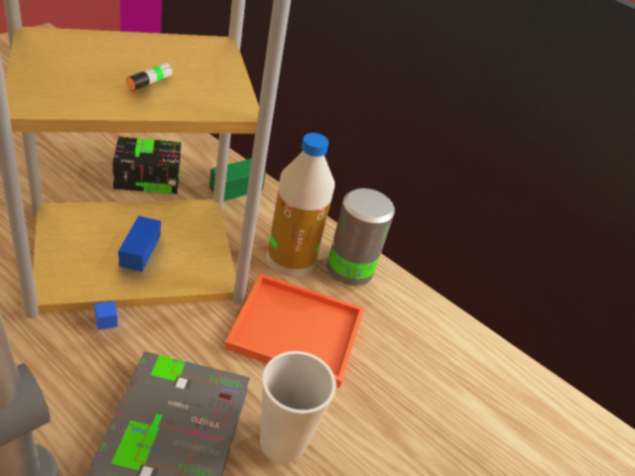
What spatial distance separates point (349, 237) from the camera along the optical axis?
33.19 inches

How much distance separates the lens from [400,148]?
1.218 metres

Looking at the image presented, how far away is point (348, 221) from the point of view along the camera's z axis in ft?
2.729

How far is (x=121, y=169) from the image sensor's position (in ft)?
3.070

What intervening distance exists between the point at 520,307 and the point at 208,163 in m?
0.604

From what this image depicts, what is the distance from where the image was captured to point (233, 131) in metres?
0.670

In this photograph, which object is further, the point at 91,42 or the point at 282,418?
the point at 91,42

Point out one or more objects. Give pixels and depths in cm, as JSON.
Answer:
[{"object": "tray", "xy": [295, 324], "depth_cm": 82.7}, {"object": "bottle", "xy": [301, 210], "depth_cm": 81.5}]

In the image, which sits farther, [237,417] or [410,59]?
[410,59]

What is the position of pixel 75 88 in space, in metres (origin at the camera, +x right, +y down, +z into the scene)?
(-0.237, -0.147, 0.656)

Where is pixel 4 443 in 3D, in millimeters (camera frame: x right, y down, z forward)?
(-243, 160, 519)

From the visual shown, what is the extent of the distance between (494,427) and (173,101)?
50.8 cm

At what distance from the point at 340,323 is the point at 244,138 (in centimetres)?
75.9

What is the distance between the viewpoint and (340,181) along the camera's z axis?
135.5cm

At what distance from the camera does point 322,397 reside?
0.664m

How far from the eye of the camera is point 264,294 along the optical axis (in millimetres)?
856

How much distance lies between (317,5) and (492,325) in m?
0.673

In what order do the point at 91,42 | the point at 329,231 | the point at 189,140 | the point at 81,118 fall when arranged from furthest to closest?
the point at 189,140 → the point at 329,231 → the point at 91,42 → the point at 81,118
